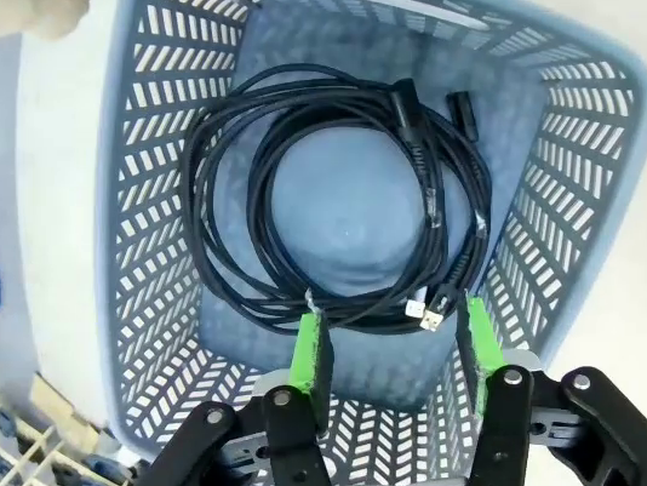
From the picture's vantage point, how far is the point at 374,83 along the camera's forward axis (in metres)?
0.251

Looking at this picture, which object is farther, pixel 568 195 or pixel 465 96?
pixel 465 96

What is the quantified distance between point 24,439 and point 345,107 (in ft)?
10.427

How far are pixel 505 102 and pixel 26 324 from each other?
2.411 metres

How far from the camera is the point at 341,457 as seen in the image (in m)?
0.297

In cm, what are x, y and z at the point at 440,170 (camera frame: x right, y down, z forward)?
(6.8, -4.2, 24.8)

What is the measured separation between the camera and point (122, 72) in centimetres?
17.2

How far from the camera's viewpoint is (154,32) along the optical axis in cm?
17.9

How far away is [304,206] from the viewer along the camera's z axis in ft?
0.993

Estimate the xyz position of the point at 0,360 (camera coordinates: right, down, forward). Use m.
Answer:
(-2.008, 0.742, 2.143)

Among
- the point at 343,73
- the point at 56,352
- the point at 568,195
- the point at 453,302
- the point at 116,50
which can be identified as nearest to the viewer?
the point at 116,50

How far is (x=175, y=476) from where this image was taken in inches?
3.34

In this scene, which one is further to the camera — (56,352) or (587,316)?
(56,352)

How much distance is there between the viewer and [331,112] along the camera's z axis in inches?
10.44

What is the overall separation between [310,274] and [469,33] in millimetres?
198

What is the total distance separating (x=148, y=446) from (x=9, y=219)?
192.5cm

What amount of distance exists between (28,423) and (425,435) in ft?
10.157

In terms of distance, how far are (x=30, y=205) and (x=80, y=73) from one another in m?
0.644

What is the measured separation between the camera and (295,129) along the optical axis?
270 millimetres

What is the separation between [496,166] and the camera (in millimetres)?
265

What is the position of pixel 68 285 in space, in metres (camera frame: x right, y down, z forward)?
(-1.100, 0.188, 1.674)

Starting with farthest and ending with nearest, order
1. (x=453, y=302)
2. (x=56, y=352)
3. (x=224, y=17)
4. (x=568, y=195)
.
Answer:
(x=56, y=352), (x=453, y=302), (x=224, y=17), (x=568, y=195)

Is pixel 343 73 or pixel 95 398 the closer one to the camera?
pixel 343 73
